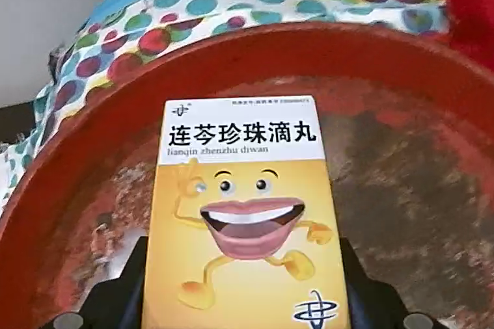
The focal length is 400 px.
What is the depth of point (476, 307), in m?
0.157
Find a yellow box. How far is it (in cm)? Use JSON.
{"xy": [243, 272], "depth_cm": 9.3}
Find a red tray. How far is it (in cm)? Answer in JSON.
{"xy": [464, 201], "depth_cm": 19.1}
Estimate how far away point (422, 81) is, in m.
0.227
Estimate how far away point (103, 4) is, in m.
0.346
